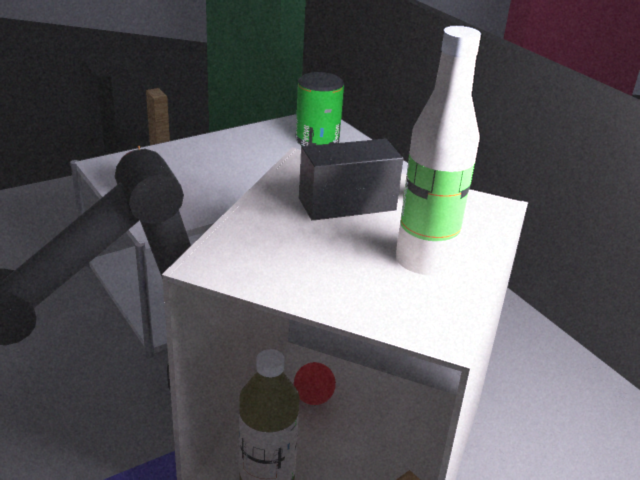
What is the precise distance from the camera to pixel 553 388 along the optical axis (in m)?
1.08

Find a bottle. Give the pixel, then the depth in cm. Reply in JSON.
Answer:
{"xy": [268, 422], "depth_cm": 81.3}

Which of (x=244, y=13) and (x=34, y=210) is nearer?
(x=34, y=210)

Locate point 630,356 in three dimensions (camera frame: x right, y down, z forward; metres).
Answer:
(0.449, 0.168, 1.086)

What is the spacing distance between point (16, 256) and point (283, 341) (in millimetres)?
508

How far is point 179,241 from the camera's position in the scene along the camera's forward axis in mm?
884

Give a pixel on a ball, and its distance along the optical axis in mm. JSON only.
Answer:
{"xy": [315, 383], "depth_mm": 981}

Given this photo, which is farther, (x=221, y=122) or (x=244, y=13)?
(x=221, y=122)

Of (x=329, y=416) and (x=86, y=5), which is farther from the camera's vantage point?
(x=86, y=5)

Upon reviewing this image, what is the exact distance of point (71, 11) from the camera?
13.890 ft

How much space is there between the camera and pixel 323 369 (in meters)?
0.99

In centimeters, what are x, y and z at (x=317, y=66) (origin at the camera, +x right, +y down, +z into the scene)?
(-0.5, -37.8, 163.5)

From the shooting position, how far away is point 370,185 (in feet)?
2.63

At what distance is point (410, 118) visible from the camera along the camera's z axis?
1395 mm

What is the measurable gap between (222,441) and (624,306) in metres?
0.59

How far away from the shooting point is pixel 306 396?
3.235 ft

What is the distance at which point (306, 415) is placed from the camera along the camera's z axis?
3.276ft

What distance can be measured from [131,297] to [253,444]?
1.419ft

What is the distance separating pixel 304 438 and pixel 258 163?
0.45 metres
